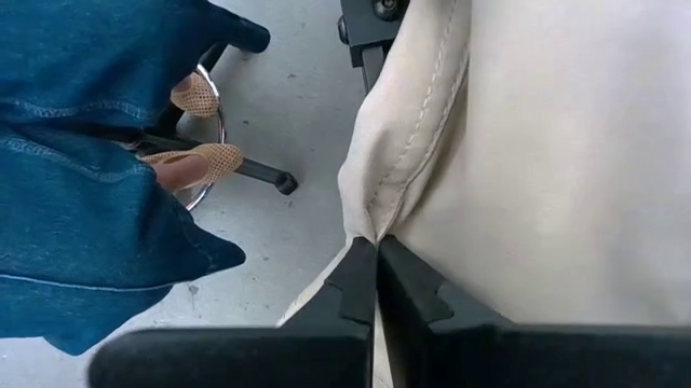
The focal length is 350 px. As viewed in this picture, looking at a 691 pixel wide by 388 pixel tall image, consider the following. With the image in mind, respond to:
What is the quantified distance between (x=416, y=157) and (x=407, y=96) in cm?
1.8

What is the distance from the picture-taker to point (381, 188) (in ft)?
0.36

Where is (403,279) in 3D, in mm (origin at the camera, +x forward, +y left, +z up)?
(76, -12, -18)

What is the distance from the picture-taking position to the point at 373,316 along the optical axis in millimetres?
61

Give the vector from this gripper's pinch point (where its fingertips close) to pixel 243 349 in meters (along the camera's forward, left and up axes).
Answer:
(-0.074, 0.021, 0.003)

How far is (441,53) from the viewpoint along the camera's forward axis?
101mm

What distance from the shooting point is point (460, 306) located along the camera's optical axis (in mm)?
63

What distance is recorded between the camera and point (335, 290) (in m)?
0.07

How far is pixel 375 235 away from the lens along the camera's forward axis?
0.10 metres

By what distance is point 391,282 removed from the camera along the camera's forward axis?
83 millimetres

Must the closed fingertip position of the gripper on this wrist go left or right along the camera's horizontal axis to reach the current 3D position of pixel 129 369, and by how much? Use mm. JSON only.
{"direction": "left", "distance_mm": 33}

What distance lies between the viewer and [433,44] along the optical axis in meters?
0.10

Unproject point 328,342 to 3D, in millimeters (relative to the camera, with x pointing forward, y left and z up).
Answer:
(35, 2, -15)

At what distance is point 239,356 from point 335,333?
1.0 centimetres

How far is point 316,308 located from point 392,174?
0.06 metres

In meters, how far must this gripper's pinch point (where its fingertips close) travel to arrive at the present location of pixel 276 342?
0.08

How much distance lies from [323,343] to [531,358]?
0.02 metres

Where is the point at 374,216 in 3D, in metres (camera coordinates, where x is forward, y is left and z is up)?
(0.109, -0.009, -0.006)

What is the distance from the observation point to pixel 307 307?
0.06m
